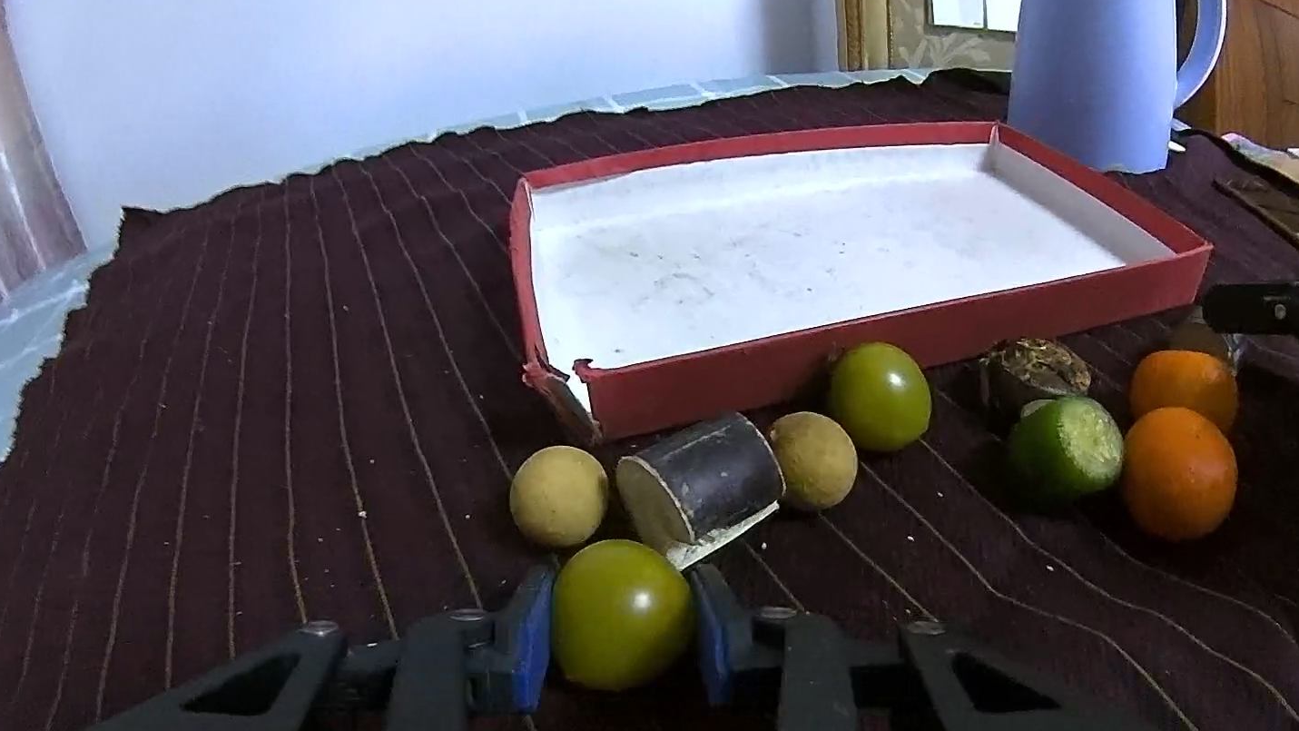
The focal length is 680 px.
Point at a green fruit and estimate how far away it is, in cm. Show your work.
Pixel: (620, 604)
Opposite edges: (623, 540), (623, 689)
Apparent size = 689 - 540 = 149 px
Physical size ~ 3.1 cm
Distance = focal length * physical size / apparent size = 680 * 3.1 / 149 = 14.1 cm
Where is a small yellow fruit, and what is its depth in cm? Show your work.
Pixel: (560, 489)
Opposite edges: (559, 446), (559, 548)
Apparent size = 548 - 446 = 102 px
Physical size ~ 2.8 cm
Distance = focal length * physical size / apparent size = 680 * 2.8 / 102 = 18.7 cm
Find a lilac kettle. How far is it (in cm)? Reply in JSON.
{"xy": [1099, 83], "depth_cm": 35.9}
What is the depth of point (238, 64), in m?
0.738
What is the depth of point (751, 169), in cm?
35.6
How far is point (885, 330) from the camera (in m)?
0.205
